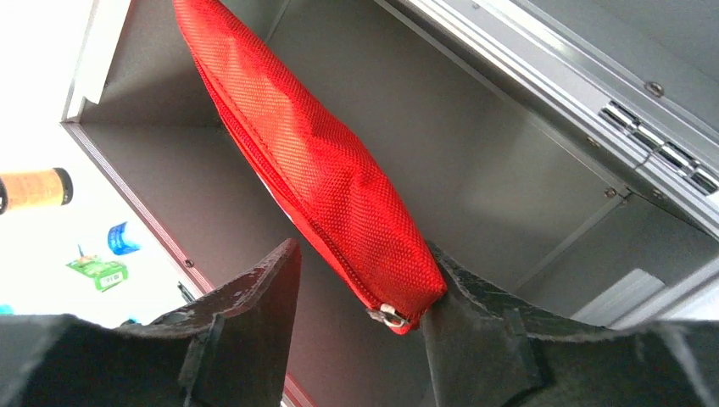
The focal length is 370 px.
Is the gap between the camera and pixel <93, 124> smaller than 100 millimeters? Format: JSON
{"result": false}
Could you check which is nearer to the camera, pixel <365, 319> or pixel <649, 361>? Format: JSON
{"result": "pixel <649, 361>"}
For this image, is pixel <380, 75> less than 500 millimeters away from the camera? Format: JSON
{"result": true}
Check whether the distance from the camera to pixel <410, 320> exceeds 200 millimeters. Format: JSON
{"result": false}
